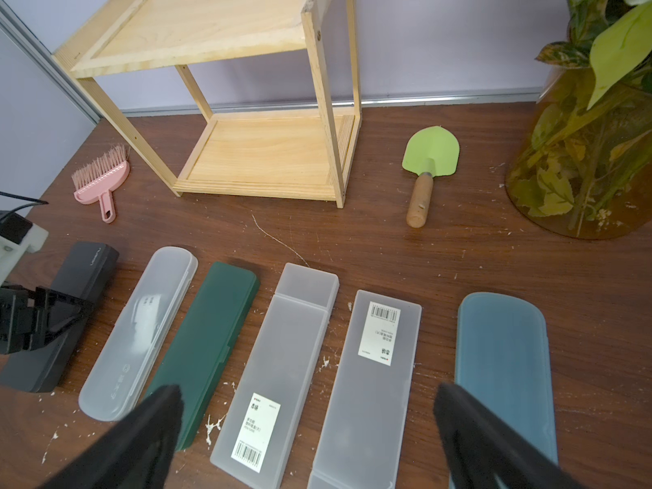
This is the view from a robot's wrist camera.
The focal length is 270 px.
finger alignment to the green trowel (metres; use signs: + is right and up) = (0.192, 0.014)
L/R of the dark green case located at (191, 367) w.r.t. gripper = left
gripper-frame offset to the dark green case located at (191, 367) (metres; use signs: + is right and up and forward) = (-0.130, -0.183, 0.171)
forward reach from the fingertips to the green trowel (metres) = 0.354
